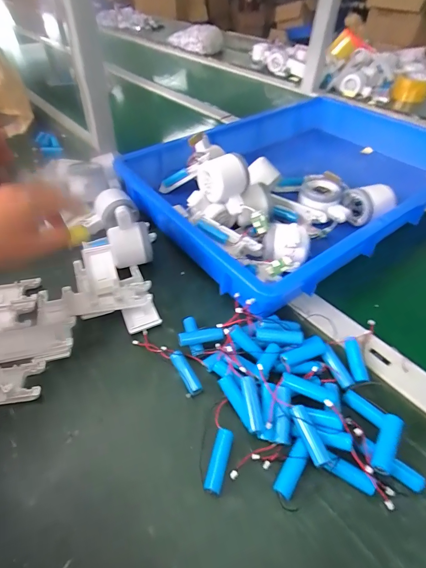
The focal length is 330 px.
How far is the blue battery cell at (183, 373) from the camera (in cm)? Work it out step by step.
Endpoints: (174, 351), (197, 394)
Physical size ≈ 5.3 cm
Apparent size = √((197 − 174)² + (394 − 351)²) = 49 px
Depth = focal length × physical size ÷ apparent size = 330 × 5.3 ÷ 49 = 35.7 cm
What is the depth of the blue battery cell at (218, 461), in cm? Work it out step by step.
Endpoints: (227, 429), (211, 493)
Physical size ≈ 5.9 cm
Apparent size = √((227 − 211)² + (493 − 429)²) = 66 px
Depth = focal length × physical size ÷ apparent size = 330 × 5.9 ÷ 66 = 29.5 cm
